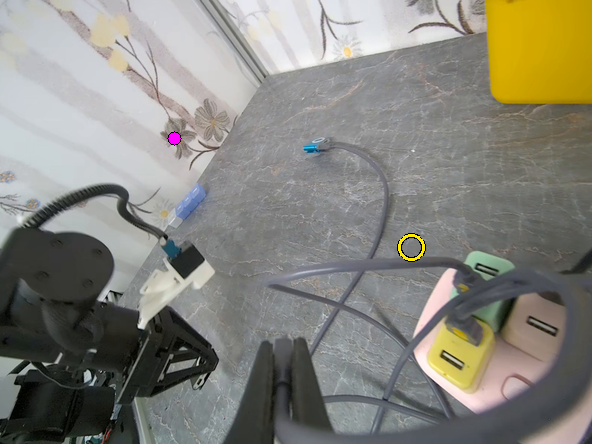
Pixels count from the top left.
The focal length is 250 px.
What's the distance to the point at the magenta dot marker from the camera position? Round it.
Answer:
67 cm from the camera.
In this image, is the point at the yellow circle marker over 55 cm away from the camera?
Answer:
nope
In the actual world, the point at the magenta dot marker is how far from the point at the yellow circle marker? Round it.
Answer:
Around 65 cm, point to point.
